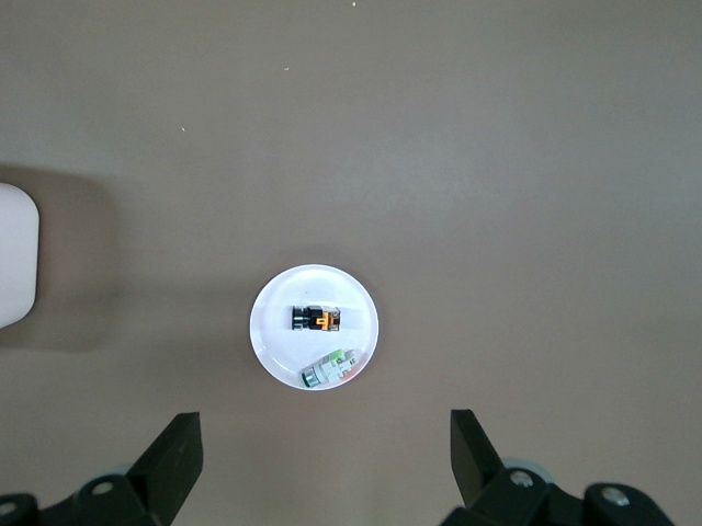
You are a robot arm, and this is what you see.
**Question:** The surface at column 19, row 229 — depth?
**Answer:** 54.6 centimeters

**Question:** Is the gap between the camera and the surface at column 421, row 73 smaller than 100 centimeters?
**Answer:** yes

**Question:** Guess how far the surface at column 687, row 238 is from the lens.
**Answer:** 63.2 centimeters

